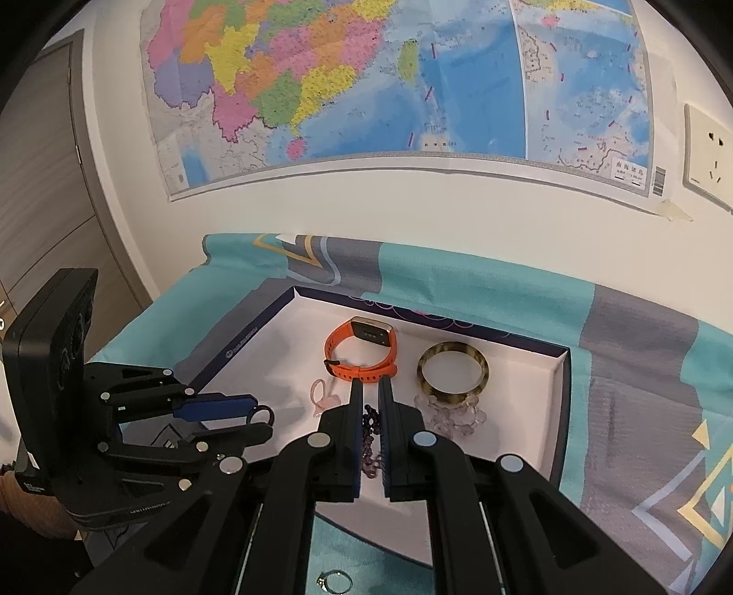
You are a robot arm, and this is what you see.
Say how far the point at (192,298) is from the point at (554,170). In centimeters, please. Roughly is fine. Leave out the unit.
53
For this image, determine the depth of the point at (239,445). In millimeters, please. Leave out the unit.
142
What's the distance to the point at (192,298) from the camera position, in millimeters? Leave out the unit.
407
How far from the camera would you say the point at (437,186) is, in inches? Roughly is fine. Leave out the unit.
11
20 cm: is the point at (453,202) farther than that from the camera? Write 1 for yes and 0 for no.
1
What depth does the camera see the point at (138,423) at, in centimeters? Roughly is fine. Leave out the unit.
22
